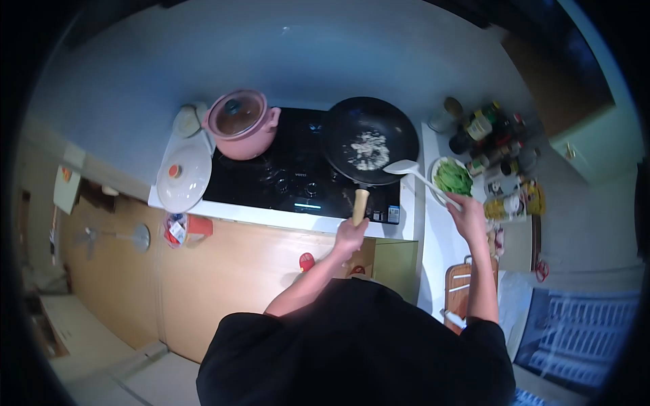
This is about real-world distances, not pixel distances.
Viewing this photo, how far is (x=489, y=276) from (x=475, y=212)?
0.141 metres

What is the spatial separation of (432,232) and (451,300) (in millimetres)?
265

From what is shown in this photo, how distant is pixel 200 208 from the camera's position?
0.708 meters

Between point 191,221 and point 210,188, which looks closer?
point 210,188

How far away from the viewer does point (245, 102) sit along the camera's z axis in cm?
50.7

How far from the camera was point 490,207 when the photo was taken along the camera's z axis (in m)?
0.700

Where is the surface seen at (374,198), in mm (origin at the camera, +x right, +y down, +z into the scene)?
(172, -49, 778)

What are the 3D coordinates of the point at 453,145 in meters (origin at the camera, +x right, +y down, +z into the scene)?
(0.513, -0.272, 0.722)

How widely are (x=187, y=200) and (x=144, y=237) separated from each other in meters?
1.194

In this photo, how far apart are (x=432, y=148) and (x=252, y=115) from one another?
2.173ft

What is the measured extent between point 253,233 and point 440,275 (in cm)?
116.9

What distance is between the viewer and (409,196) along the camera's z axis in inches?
30.29

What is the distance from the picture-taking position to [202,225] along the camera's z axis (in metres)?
1.237

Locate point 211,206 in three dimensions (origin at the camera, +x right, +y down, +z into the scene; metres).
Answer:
(-0.460, -0.019, 0.723)

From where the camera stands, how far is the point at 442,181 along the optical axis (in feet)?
2.160

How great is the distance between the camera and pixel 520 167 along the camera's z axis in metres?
0.611

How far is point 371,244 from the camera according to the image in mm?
1432

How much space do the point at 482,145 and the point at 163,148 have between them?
1389 mm

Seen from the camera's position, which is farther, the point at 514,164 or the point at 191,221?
the point at 191,221

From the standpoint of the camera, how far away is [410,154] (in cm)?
61.2
